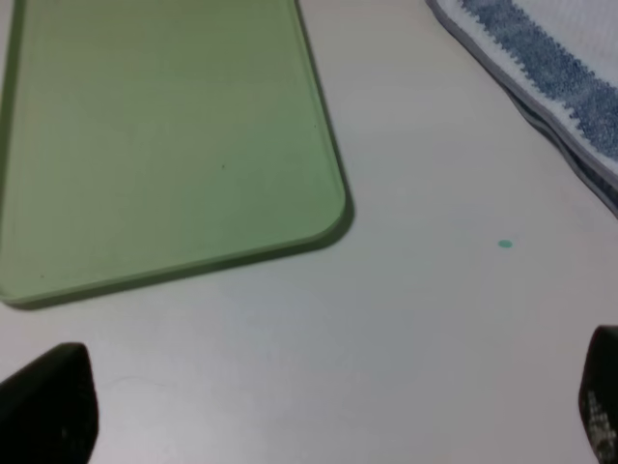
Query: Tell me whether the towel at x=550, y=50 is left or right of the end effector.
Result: Right
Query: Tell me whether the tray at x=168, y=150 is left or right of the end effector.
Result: Left
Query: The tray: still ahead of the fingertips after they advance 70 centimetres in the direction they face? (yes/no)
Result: No
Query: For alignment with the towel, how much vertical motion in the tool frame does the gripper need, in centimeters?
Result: Up 2.5 centimetres
